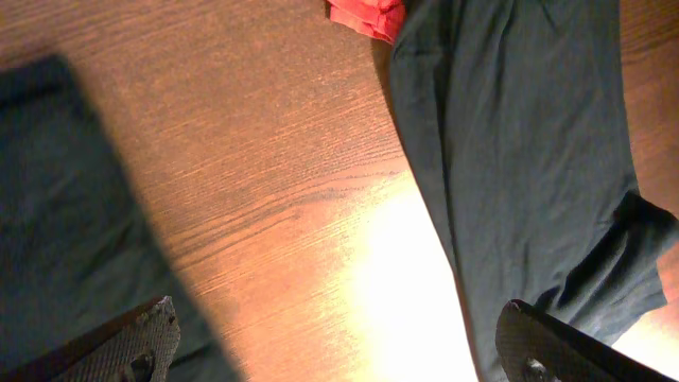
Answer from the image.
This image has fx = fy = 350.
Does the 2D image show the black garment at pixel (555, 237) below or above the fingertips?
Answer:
Above.
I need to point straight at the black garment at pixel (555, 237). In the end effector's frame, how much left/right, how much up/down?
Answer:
Right: 0.215 meters, then down: 0.111 meters.
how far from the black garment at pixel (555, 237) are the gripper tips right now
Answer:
Around 0.325 meters.
